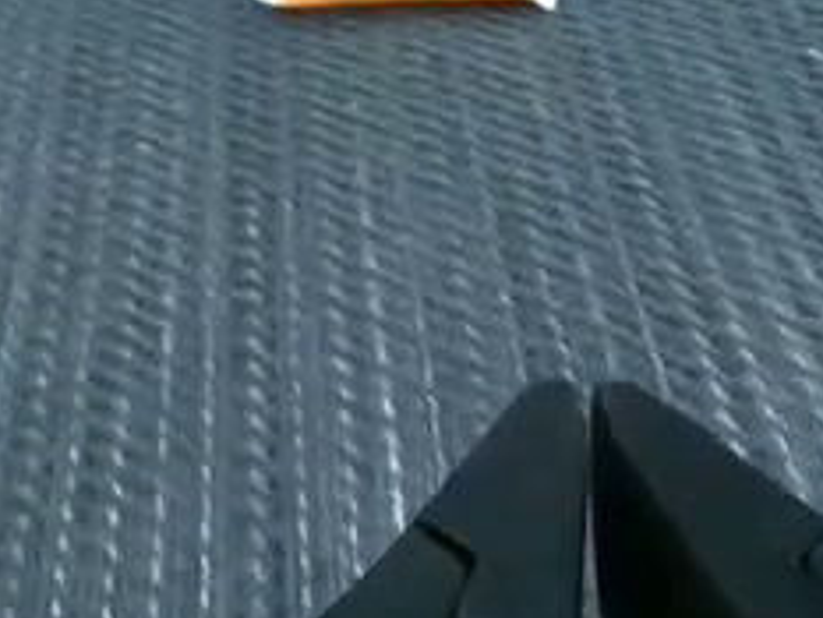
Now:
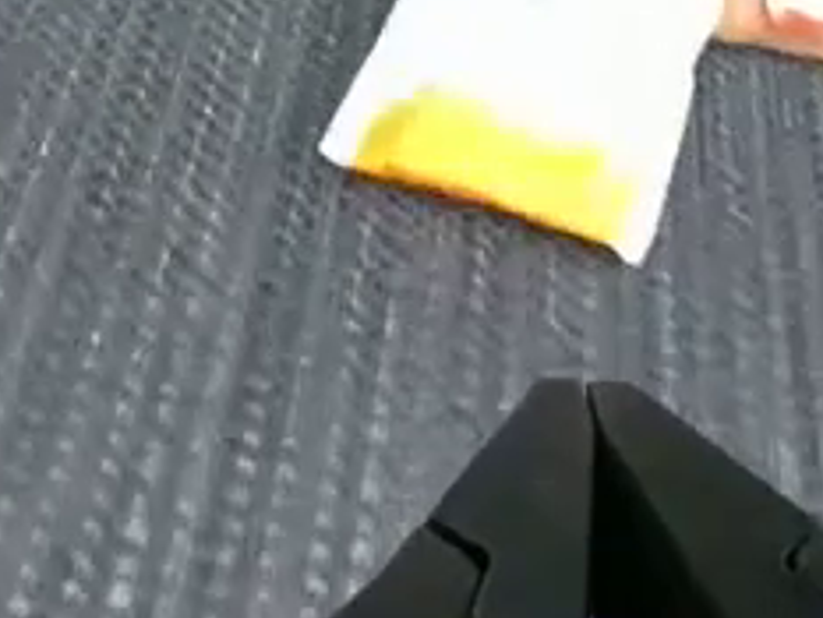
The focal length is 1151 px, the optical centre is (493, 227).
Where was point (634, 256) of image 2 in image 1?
[548, 0]
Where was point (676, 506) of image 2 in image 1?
on the gripper
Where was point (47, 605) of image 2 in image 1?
[110, 367]
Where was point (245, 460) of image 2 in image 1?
[253, 227]
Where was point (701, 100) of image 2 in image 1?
out of view
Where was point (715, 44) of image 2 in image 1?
out of view
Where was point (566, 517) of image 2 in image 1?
on the gripper
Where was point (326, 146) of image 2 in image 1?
out of view
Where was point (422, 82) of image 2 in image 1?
out of view
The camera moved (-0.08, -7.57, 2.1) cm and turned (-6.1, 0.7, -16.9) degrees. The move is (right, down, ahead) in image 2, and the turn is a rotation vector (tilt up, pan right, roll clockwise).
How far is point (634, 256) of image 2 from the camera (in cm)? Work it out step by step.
In image 1: (548, 0)
Lens distortion: small
Corrected for the turn = (548, 0) rotated by (6.1, -0.7, 16.9) degrees = (619, -104)
Parallax in y = -104 - 256 = -360 px
Pixels from centre = -104 - 227 = -331 px
Depth = (focal length * move down - pixels from centre * move ahead) / parallax = (1151 * (-7.57) - (-331) * 2.1) / (-360) = (-8713.07 - (-695.1)) / (-360) = -8017.97 / (-360) = 22.3 cm
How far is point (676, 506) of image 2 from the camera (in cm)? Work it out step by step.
In image 1: it moves with the camera, so can't triangulate
Depth ~ 7.7 cm
